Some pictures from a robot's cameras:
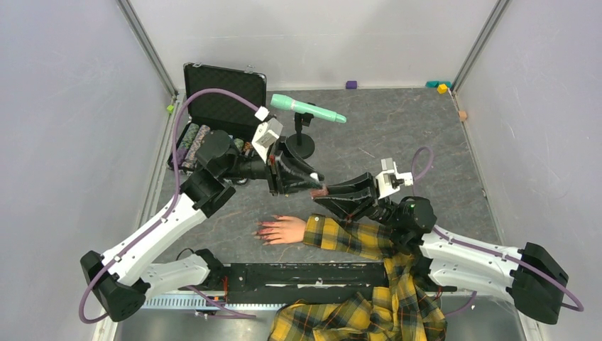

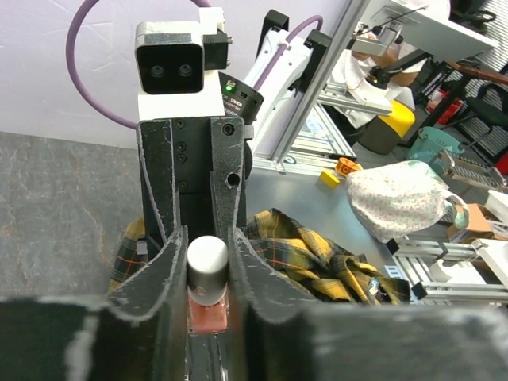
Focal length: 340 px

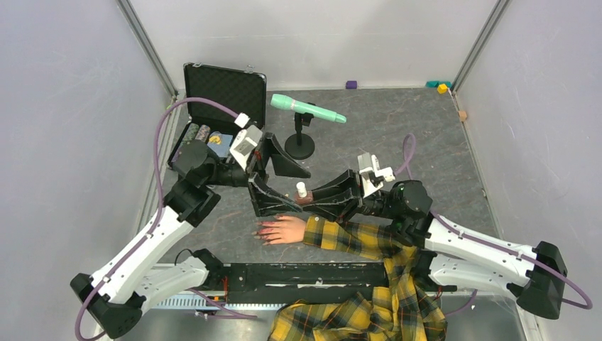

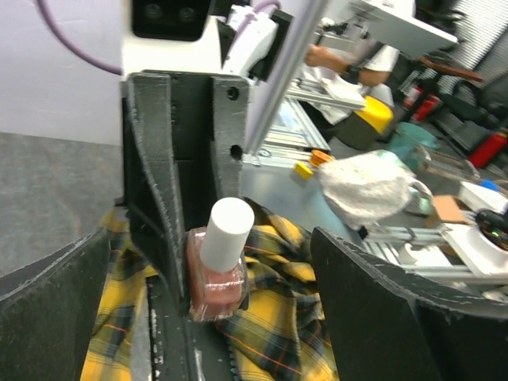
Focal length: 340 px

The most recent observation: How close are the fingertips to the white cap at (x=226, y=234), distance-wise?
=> 3.0 cm
